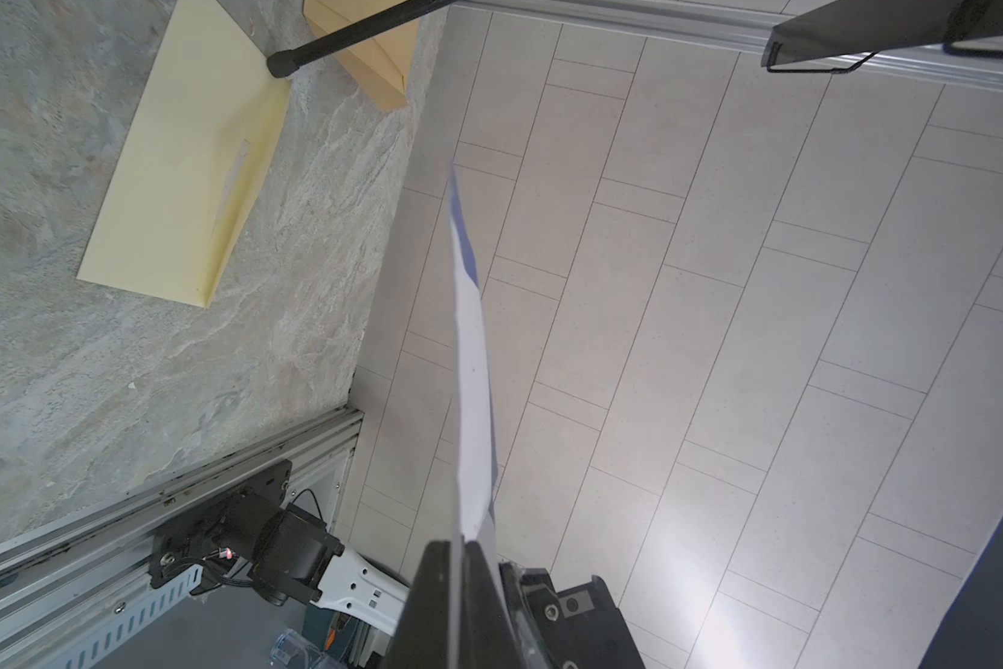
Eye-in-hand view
Q1. Could you tell me how long the envelope near (x=212, y=106) is in the real world?
1. 7 centimetres
2. 22 centimetres
3. 4 centimetres
4. 13 centimetres
A1. 2

Q2. From the camera, how far is the envelope near (x=212, y=106)?
1. 33 centimetres
2. 69 centimetres
3. 144 centimetres
A2. 1

